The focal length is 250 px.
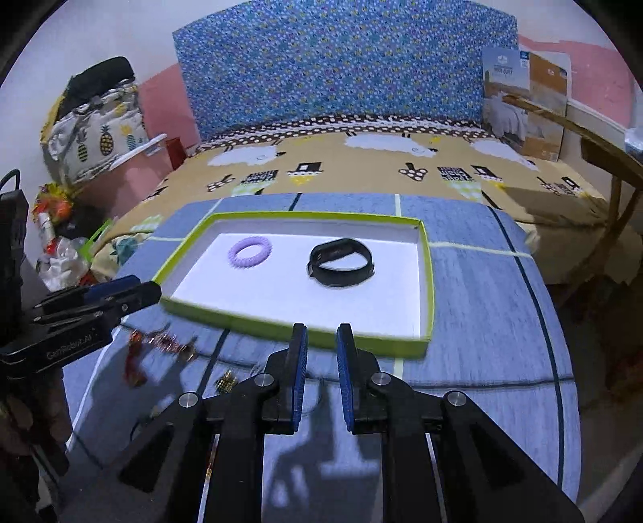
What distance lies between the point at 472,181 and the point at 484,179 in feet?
0.192

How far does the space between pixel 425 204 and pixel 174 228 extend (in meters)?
0.413

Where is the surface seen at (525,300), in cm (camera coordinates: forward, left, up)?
(19.1, -21.4, -3.1)

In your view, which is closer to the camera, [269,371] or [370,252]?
[269,371]

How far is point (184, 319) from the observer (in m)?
0.230

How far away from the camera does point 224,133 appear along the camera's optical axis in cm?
121.4

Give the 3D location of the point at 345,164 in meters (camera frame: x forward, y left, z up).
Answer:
(0.660, -0.072, 0.301)

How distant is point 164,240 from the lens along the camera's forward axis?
352mm

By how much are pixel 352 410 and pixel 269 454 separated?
11.7 centimetres

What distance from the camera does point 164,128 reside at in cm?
112.8

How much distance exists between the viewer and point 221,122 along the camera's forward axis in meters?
1.173

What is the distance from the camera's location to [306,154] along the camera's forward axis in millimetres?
758

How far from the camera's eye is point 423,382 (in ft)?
0.524

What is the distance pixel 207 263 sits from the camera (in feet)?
0.951

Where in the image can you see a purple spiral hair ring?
(250, 252)

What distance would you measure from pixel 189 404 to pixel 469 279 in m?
0.257

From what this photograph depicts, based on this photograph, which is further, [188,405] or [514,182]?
[514,182]

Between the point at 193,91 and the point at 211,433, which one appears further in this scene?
the point at 193,91

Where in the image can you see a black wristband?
[342, 262]
